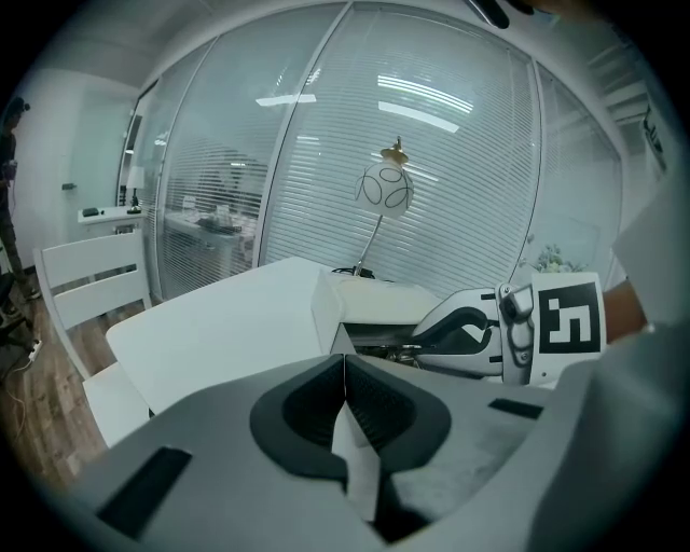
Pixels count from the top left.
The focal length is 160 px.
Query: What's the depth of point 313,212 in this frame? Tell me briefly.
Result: It's about 608 mm away.
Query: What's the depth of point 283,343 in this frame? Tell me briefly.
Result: It's about 217 mm away.
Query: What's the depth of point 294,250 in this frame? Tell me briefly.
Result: It's about 666 mm away.
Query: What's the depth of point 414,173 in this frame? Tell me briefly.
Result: It's about 499 mm away.
